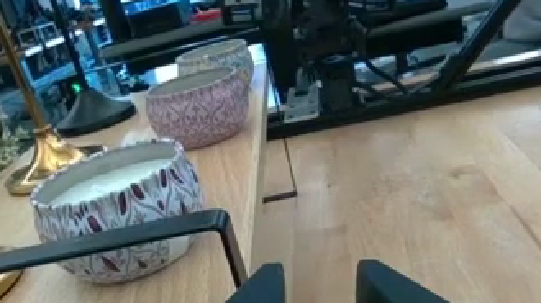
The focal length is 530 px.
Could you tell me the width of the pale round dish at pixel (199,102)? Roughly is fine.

61mm.

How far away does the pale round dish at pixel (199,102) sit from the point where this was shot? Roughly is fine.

304mm.

